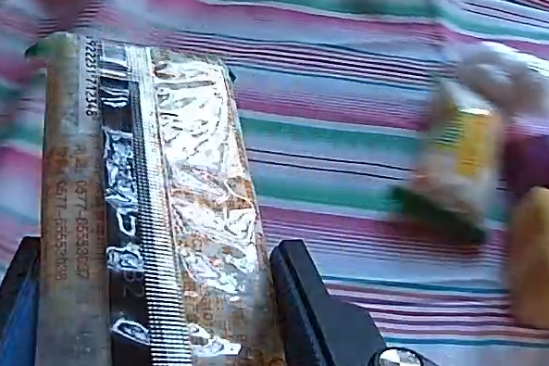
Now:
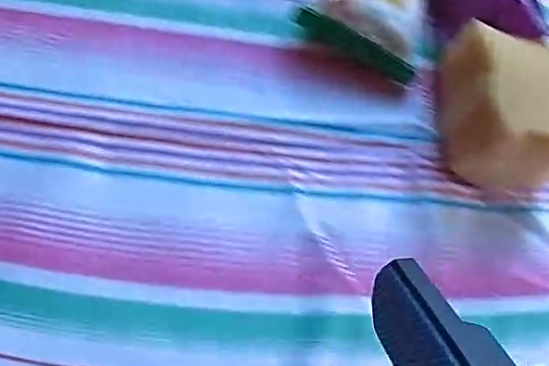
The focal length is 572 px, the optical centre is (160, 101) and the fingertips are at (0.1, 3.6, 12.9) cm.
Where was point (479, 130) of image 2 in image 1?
[538, 282]
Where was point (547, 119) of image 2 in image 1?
out of view
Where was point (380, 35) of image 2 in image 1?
[457, 206]
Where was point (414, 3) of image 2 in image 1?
[487, 174]
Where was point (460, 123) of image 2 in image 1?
[523, 276]
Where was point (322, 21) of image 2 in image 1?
[410, 197]
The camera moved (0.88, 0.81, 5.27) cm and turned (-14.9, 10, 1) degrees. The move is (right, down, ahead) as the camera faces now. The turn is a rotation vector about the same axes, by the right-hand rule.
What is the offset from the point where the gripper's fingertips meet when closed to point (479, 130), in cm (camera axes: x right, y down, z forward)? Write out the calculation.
Match in image 1: (538, 282)
Lens distortion: too large to triangulate
Depth by eye ~ 20.2 cm
Right of the camera ~ 12.8 cm
Down from the camera ~ 1.1 cm
Offset = (right, down, depth) - fingertips = (12.8, 1.1, 20.2) - (0.1, 3.6, 12.9) = (12.7, -2.5, 7.3) cm
Between the fingers? no
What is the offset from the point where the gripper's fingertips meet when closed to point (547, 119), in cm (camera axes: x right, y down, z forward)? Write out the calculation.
Match in image 1: out of view, so can't triangulate
Depth by eye ~ 19.5 cm
Right of the camera ~ 15.9 cm
Down from the camera ~ 0.7 cm
Offset = (right, down, depth) - fingertips = (15.9, 0.7, 19.5) - (0.1, 3.6, 12.9) = (15.8, -2.9, 6.6) cm
Between the fingers? no
